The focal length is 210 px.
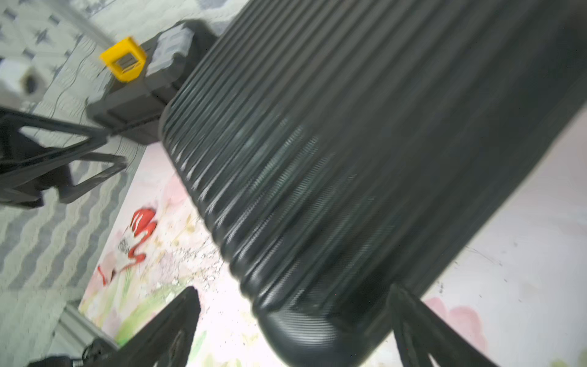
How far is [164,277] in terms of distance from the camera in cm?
49.2

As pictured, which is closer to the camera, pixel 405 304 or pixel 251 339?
pixel 405 304

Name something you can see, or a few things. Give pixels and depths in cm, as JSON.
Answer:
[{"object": "black toolbox", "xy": [143, 79], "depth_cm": 49.3}]

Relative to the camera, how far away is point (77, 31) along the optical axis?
62.8 centimetres

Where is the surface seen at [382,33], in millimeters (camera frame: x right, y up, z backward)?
(81, 120, -180)

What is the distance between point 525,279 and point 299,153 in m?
0.32

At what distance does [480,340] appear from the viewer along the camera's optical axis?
25.2 cm

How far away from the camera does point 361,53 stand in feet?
0.60

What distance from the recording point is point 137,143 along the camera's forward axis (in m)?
0.74

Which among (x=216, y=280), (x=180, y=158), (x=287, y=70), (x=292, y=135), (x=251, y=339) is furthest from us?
(x=216, y=280)

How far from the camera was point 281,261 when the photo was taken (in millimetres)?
163

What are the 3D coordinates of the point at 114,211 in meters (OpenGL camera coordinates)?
(-0.605, -0.097, -0.705)

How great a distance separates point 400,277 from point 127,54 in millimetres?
722

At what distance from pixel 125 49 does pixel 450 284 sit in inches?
31.34

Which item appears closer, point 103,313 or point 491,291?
point 491,291

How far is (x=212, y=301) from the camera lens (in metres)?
0.42

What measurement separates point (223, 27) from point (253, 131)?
0.47 m

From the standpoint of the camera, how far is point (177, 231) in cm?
52.7
